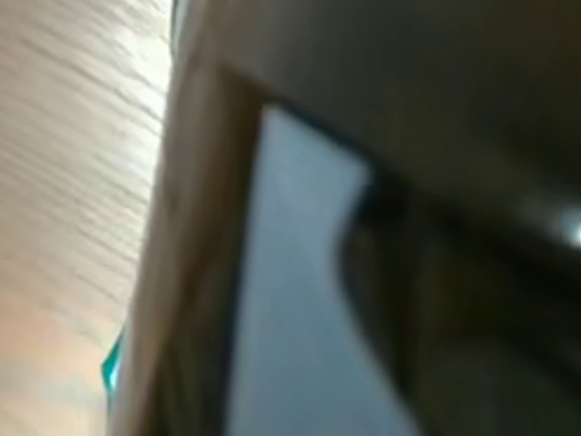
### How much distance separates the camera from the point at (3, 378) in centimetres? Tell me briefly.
It's roughly 25.0 cm from the lens.

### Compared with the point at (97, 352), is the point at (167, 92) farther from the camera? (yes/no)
no

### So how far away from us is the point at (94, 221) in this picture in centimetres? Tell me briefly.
It's roughly 19.8 cm from the lens.

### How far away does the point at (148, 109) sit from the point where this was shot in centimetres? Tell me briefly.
Looks like 17.3 cm.

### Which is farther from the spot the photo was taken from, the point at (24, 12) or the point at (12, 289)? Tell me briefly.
It would be the point at (12, 289).

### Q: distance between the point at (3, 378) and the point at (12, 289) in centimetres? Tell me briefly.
Around 4.3 cm.

